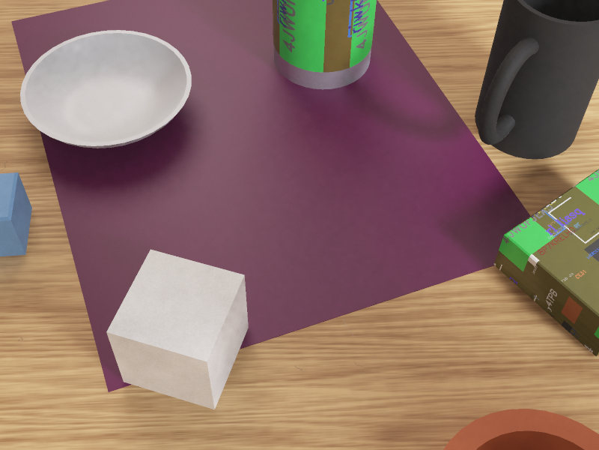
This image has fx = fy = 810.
depth to the block seen at (180, 328) = 372 millimeters
the mug seen at (543, 77) depth value = 455 millimeters
point (167, 280) depth estimate = 388 millimeters
nearest pick (point (141, 328), point (359, 73)) = point (141, 328)
point (553, 318) distance from lens = 434 millimeters
measured depth of point (55, 208) = 478 millimeters
camera depth of point (122, 323) = 373 millimeters
